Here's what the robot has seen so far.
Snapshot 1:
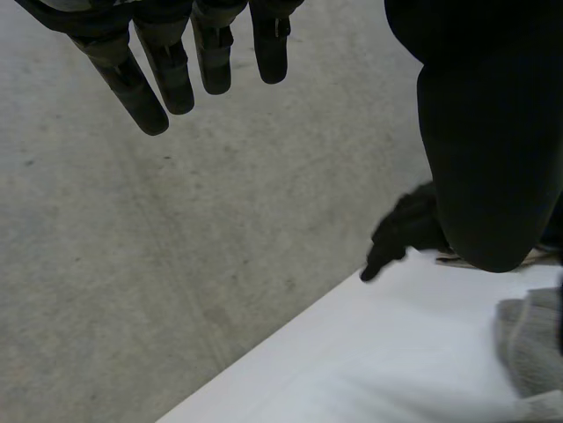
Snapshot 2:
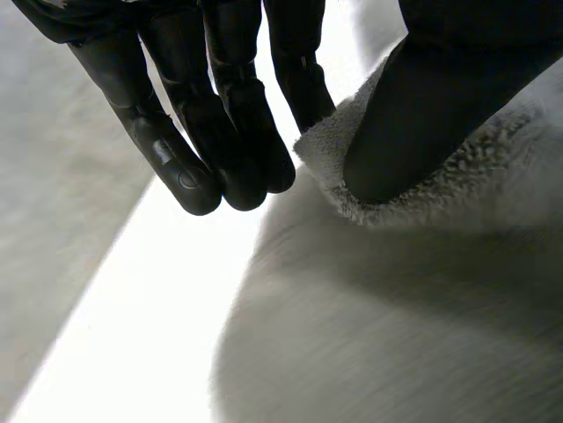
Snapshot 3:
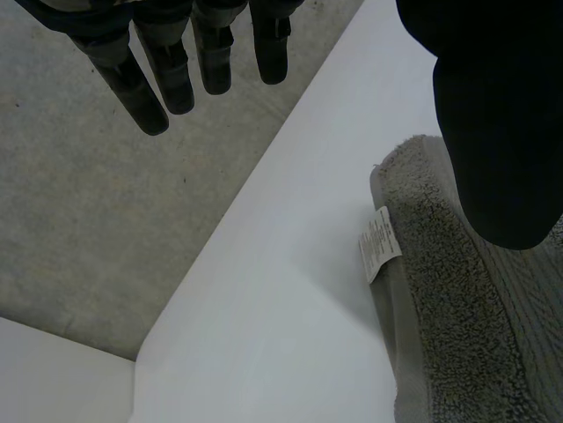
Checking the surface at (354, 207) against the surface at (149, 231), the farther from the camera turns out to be the surface at (149, 231).
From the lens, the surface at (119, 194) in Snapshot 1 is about 61 centimeters away.
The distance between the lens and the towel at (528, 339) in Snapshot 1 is 40 centimeters.
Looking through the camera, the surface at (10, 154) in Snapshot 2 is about 51 centimeters away.
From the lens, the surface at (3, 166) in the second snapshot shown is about 51 centimeters away.
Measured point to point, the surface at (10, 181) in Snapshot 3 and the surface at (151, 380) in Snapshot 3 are 39 centimeters apart.
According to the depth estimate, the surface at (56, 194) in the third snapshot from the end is 56 centimeters from the camera.
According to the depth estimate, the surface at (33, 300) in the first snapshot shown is 54 centimeters from the camera.
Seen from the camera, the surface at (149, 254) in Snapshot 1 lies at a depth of 63 centimeters.
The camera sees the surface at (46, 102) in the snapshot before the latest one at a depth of 53 centimeters.
